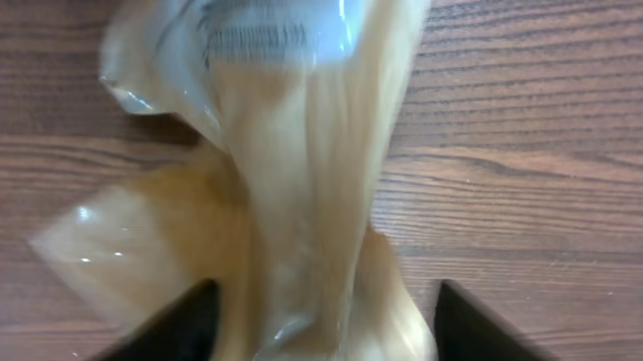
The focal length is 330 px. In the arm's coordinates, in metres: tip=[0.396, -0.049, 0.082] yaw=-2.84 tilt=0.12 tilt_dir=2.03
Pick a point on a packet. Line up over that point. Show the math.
Packet: at (246, 217)
Where the gripper would land: (318, 166)
Error right in the image ≈ -0.038 m
Error up in the image ≈ -0.032 m
Image right, in the arm's axes = (cos(yaw), sin(yaw)) = (cos(-2.84), sin(-2.84)) = (-0.955, -0.297)
Image up, in the arm's axes = (-sin(yaw), cos(yaw)) = (0.297, -0.955)
Move = error right × image right + error up × image up = -0.038 × (-0.955, -0.297) + (-0.032) × (0.297, -0.955) = (0.027, 0.042) m
Target = tip + move = (0.396, -0.049) + (0.027, 0.042) = (0.423, -0.007) m
Length of the move = √(0.027² + 0.042²) = 0.050 m
Lined up already (within 0.02 m)? 0.050 ≥ 0.02, so no
